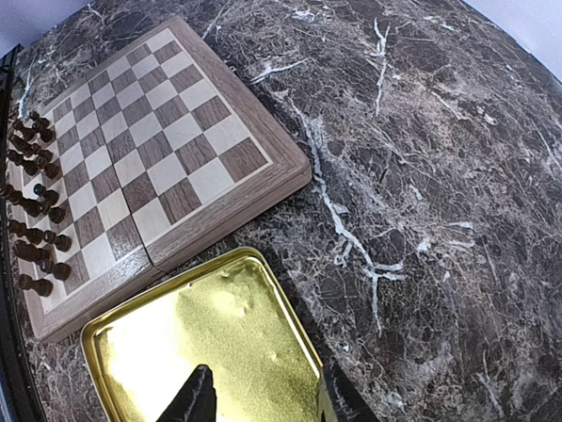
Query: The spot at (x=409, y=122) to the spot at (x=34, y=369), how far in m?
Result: 0.442 metres
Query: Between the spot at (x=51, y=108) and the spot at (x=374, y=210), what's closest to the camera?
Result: The spot at (x=374, y=210)
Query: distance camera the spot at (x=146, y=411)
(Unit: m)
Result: 0.206 metres
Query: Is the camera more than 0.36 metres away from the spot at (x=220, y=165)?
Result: No
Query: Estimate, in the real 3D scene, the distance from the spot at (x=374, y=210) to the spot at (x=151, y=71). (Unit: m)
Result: 0.272 metres
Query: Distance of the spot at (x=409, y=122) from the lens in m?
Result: 0.286 metres
